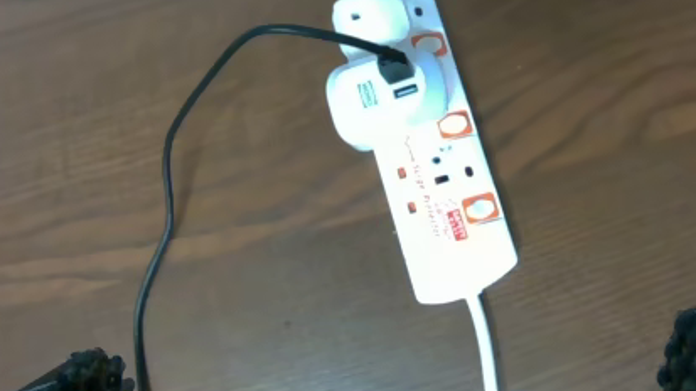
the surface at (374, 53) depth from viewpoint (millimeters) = 292
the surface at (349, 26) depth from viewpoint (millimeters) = 350
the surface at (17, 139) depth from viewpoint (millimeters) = 420
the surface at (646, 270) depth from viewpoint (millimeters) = 331
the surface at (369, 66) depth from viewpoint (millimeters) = 314
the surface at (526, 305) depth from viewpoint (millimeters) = 341
